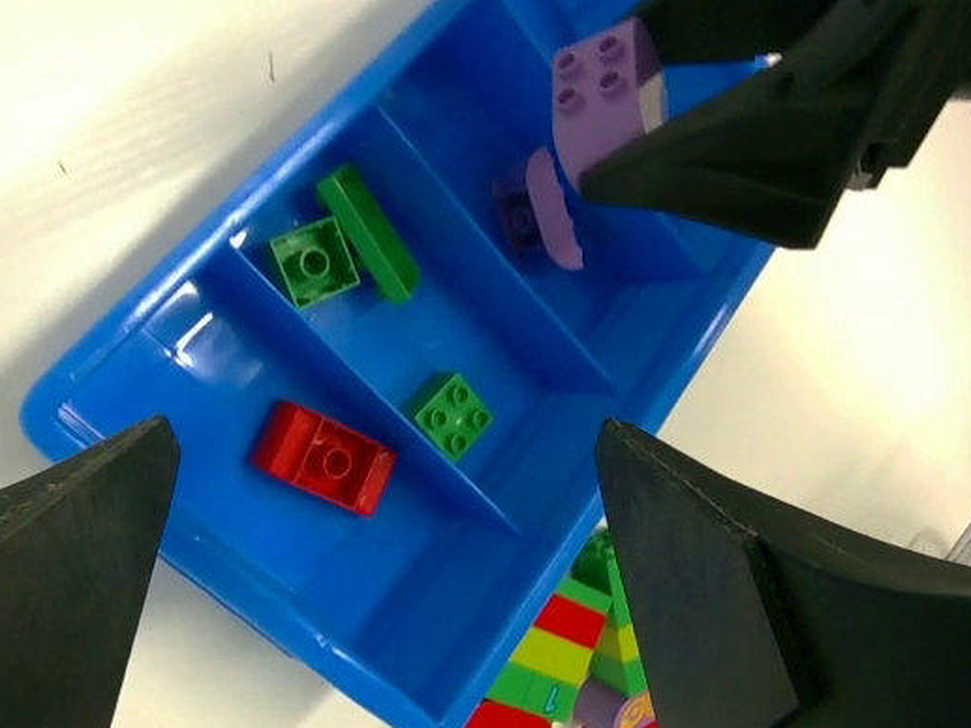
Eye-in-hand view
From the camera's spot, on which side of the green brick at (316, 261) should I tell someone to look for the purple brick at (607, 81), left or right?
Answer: right
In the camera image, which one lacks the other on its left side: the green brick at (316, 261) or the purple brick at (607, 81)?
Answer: the green brick
